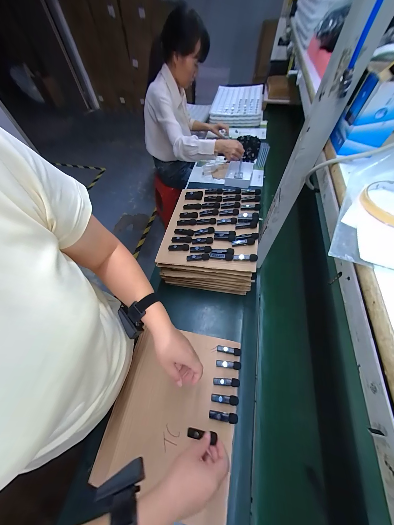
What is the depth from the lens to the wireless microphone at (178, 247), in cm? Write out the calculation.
Opposite edges: (168, 247), (189, 247)
Actual size across the view: about 6.5 cm
Apparent size = 189 - 168 = 21 px
Focal length: about 180 px
Distance = focal length * actual size / apparent size = 180 * 6.5 / 21 = 55.7 cm
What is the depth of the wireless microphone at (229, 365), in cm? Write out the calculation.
Opposite edges: (215, 362), (241, 366)
Actual size across the view: about 6.9 cm
Apparent size = sqrt((241 - 215)^2 + (366 - 362)^2) = 26 px
Distance = focal length * actual size / apparent size = 180 * 6.9 / 26 = 47.8 cm
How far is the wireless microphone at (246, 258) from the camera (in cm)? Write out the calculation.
Opposite edges: (232, 257), (257, 258)
Actual size across the view: about 6.9 cm
Apparent size = sqrt((257 - 232)^2 + (258 - 257)^2) = 25 px
Distance = focal length * actual size / apparent size = 180 * 6.9 / 25 = 49.7 cm
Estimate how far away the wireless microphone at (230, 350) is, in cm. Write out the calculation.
Opposite edges: (216, 348), (241, 353)
Actual size across the view: about 7.2 cm
Apparent size = sqrt((241 - 216)^2 + (353 - 348)^2) = 25 px
Distance = focal length * actual size / apparent size = 180 * 7.2 / 25 = 51.8 cm
